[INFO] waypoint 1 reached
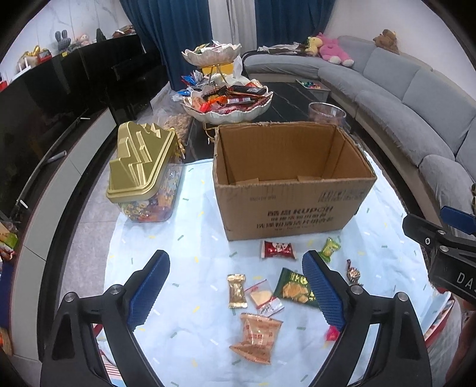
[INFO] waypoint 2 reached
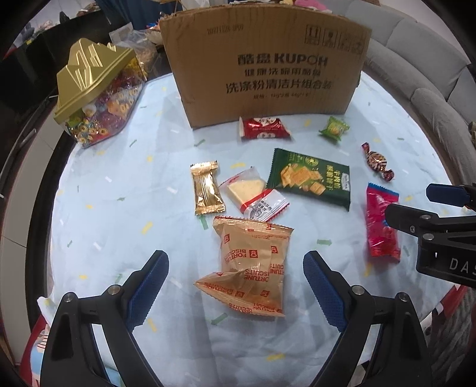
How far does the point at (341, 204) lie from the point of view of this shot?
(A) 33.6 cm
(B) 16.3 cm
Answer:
B
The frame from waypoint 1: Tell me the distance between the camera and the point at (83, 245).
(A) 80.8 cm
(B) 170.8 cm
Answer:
A
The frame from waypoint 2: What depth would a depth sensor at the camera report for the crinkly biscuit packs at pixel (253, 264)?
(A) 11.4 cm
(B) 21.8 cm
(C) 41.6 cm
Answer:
A
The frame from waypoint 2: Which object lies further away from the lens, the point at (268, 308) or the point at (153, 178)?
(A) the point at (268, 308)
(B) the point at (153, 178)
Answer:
B
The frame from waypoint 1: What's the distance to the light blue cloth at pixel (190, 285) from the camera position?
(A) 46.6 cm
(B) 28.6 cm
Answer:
B
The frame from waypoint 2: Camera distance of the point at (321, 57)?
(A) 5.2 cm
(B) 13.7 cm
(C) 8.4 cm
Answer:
B
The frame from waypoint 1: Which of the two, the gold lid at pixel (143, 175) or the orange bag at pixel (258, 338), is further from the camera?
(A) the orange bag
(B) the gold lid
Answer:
B
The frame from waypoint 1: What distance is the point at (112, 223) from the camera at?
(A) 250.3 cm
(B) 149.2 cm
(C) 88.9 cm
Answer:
C
